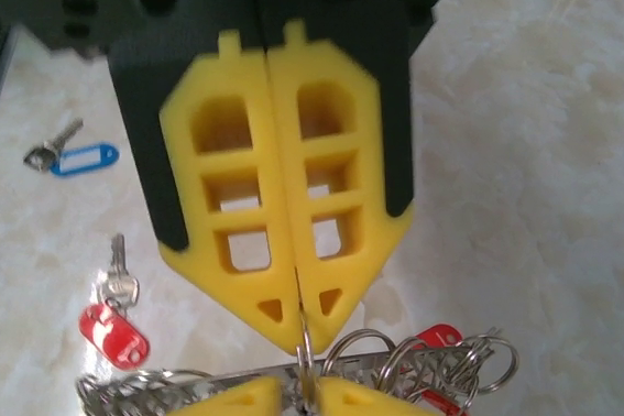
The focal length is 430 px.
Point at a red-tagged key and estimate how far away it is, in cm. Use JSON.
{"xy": [104, 327], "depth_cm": 26.0}
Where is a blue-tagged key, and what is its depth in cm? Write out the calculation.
Pixel: (96, 156)
Edges: (51, 168), (118, 151)
Apparent size = sqrt((118 - 51)^2 + (168 - 151)^2) = 69 px
True size: about 4.9 cm
Distance = focal length * true size / apparent size = 430 * 4.9 / 69 = 30.5 cm
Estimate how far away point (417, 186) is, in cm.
31.0
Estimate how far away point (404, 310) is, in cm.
26.7
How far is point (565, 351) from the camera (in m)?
0.26
